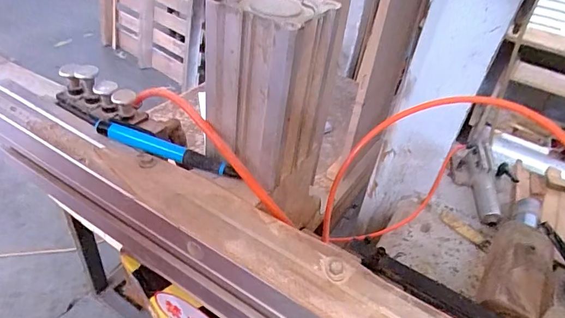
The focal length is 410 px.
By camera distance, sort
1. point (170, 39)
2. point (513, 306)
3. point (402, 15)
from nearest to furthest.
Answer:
point (513, 306)
point (402, 15)
point (170, 39)

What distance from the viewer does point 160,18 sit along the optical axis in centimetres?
221.9

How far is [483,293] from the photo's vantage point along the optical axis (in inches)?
20.32

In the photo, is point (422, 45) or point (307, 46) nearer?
point (307, 46)

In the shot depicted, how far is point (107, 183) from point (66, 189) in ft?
0.254

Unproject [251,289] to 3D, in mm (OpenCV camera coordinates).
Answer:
(-20, 84, 262)

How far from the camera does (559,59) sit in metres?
2.197

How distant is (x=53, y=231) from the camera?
5.381 feet

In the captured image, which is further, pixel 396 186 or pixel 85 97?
pixel 396 186

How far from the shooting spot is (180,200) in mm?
278

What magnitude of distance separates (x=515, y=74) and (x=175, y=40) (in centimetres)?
199.1

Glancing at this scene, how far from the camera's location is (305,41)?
249mm

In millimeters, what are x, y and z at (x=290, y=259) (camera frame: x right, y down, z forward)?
(5, 62, 251)

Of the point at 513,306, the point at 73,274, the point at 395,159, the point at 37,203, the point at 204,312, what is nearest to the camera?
the point at 204,312

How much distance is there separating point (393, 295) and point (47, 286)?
1.533 m

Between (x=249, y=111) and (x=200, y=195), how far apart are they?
68 mm

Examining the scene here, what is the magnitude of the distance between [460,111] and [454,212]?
0.223 m

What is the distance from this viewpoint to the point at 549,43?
7.194 ft

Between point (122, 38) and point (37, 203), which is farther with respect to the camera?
point (122, 38)

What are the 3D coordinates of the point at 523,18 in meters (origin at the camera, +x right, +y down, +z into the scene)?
(0.480, -0.279, 0.808)

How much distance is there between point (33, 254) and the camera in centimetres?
150.2

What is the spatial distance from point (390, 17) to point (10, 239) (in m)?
1.675

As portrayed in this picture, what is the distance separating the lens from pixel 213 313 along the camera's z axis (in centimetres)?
30.9
